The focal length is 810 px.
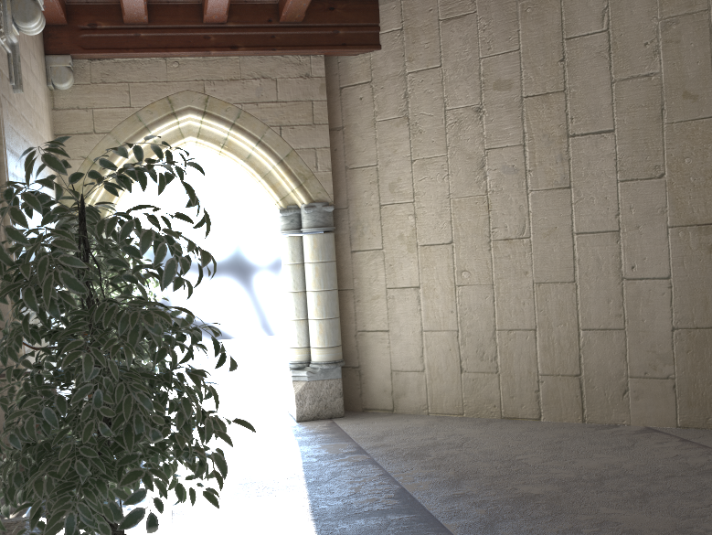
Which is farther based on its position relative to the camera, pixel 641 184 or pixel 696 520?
pixel 641 184

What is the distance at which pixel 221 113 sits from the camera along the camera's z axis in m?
6.44

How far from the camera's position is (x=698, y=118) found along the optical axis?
5.37 metres

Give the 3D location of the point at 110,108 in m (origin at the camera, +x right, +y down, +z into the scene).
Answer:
(-1.89, -1.22, 6.25)

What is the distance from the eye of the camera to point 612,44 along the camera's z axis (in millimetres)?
5646

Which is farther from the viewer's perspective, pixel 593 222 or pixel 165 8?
pixel 165 8

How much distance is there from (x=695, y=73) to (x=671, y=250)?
3.73ft

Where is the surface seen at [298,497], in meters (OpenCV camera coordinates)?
(-0.31, 1.26, 4.35)

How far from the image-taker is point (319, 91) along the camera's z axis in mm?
6612

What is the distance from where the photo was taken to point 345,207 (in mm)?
6825

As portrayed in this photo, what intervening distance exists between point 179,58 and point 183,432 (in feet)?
15.9

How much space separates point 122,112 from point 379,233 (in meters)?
2.22

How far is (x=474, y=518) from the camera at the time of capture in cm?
383

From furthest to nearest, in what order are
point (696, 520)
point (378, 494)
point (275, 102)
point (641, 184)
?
point (275, 102) > point (641, 184) > point (378, 494) > point (696, 520)

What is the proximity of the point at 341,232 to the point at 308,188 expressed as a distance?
51 centimetres

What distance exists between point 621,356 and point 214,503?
13.7 ft

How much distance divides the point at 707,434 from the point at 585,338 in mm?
1023

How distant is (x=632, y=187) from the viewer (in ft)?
18.4

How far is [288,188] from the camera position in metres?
6.64

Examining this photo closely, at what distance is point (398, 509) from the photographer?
403cm

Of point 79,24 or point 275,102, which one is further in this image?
point 275,102

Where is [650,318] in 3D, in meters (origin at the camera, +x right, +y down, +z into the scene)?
(2.00, 0.35, 5.56)

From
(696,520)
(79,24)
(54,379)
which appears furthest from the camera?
(79,24)
